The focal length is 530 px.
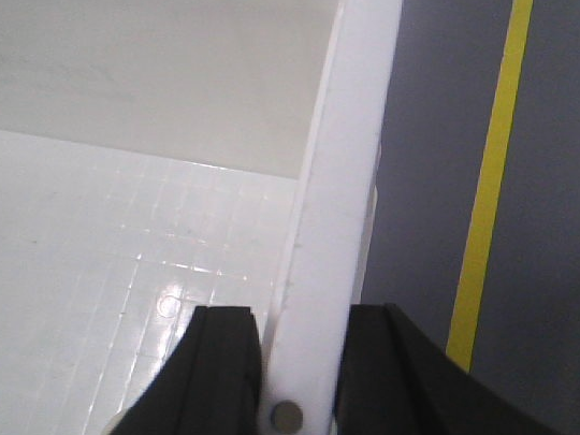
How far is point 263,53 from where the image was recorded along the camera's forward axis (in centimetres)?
23.6

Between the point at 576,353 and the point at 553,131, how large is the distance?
0.493 m

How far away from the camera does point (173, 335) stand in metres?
0.334

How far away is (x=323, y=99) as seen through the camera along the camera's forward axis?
12.6 centimetres

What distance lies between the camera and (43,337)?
344 mm

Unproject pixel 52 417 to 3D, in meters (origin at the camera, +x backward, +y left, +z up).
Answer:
(-0.330, 0.144, -0.121)

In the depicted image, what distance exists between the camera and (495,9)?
1349 millimetres

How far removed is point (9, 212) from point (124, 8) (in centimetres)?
20.6

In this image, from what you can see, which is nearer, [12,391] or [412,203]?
[12,391]

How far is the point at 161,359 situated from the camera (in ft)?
1.094

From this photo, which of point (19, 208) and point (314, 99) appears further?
point (19, 208)

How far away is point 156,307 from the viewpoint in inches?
13.36

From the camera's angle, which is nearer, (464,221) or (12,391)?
(12,391)

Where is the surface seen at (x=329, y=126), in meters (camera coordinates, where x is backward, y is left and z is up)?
(-0.123, -0.009, 0.021)

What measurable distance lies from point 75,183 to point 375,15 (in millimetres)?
293

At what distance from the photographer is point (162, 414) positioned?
0.079m

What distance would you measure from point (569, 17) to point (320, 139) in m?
1.275

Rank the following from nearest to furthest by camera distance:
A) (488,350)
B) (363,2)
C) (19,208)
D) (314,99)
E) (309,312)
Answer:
(309,312) → (363,2) → (314,99) → (19,208) → (488,350)

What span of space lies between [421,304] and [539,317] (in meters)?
0.238

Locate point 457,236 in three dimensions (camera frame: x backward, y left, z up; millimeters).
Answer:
(-1173, -368, -42)

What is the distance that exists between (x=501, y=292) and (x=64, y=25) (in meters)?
1.063

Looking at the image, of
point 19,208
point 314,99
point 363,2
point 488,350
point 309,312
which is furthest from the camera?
point 488,350

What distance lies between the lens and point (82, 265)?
14.01 inches
